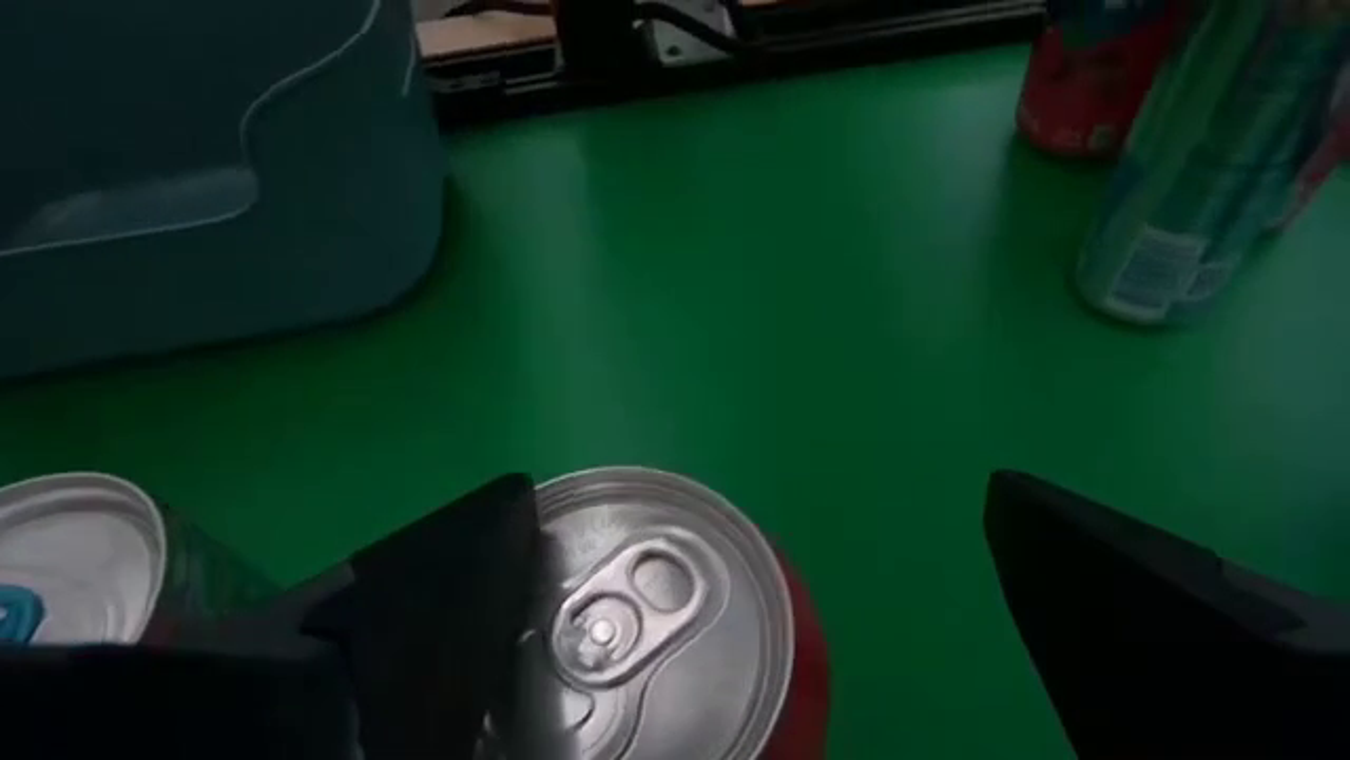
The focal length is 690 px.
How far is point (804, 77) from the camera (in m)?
0.443
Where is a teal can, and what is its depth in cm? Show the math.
Location: (1216, 150)
Endpoints: (1140, 119), (1289, 186)
Size in pixels = sqrt((1289 - 1140)**2 + (186 - 119)**2) = 163 px
Actual size ~ 5.3 cm
Distance from the camera = focal length * actual size / size in pixels = 690 * 5.3 / 163 = 22.4 cm
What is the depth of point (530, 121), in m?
0.439
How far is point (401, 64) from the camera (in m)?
0.292
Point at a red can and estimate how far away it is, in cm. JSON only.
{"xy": [1104, 45], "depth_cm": 30.6}
